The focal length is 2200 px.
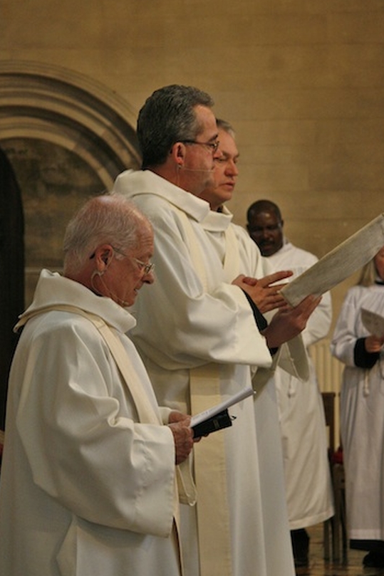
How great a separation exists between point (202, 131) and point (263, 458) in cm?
132

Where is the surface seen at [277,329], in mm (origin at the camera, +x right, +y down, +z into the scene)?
(326, 158, 8391)

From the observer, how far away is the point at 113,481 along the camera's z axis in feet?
19.2

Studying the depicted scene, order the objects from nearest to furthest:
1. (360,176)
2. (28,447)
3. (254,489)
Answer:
(28,447) → (254,489) → (360,176)

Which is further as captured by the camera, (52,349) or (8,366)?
(8,366)

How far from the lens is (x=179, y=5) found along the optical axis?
66.2 feet

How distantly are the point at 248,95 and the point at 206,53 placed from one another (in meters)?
0.54

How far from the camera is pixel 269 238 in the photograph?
15.9 metres

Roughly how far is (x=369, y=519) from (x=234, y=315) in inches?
275

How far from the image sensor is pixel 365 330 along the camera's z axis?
1495 cm

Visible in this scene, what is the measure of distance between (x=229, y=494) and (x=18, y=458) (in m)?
2.11

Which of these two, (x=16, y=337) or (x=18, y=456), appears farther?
(x=16, y=337)

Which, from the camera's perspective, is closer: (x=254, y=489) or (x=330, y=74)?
(x=254, y=489)

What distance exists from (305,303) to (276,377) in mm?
6679

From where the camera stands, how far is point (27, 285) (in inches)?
823

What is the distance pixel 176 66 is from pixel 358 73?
167 cm

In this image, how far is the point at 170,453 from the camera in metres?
6.06

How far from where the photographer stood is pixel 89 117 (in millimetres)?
20357

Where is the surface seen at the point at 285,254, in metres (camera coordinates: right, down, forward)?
(0.68, -0.24, 16.01)

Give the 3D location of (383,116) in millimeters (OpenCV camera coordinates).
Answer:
(1742, -1561, 20004)

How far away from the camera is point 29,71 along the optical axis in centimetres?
2013

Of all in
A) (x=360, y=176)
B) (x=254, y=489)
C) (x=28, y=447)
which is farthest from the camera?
(x=360, y=176)

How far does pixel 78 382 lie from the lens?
229 inches
